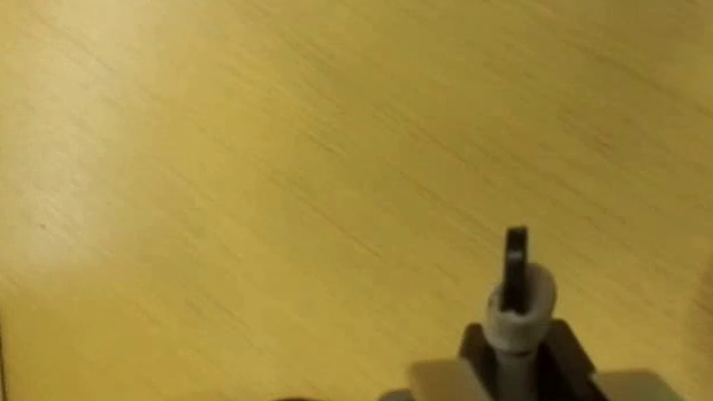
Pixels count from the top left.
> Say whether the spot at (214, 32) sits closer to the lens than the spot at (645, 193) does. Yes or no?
No.
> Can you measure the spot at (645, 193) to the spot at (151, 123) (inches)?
9.8 inches.
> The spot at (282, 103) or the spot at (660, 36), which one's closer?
The spot at (660, 36).
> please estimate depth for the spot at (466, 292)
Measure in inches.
15.0 inches.
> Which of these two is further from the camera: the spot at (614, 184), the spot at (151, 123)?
The spot at (151, 123).
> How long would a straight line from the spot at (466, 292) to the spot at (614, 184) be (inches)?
3.2 inches.
